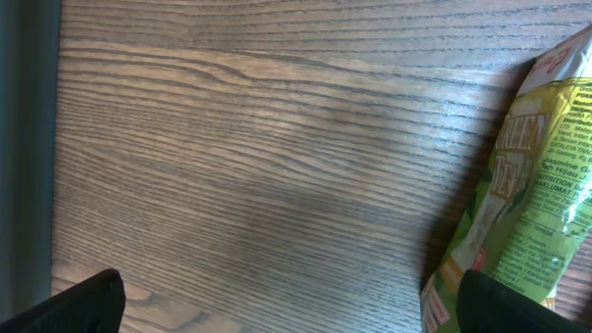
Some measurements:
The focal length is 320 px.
Q: Should the end effector go left or right so it's aligned with the green packet?
A: right
Q: How much more must the gripper move forward for its fingers to be level with the green packet?
A: 1.2cm
Q: in gripper-cam coordinates, is the green packet an up move or a down move?
A: up
